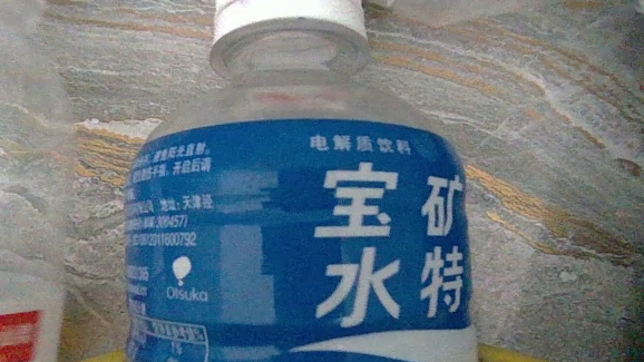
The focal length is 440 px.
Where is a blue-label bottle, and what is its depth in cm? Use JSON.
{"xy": [296, 247], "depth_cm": 6.1}
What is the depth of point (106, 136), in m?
0.13
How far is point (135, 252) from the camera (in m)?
0.07
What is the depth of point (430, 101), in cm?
11.9
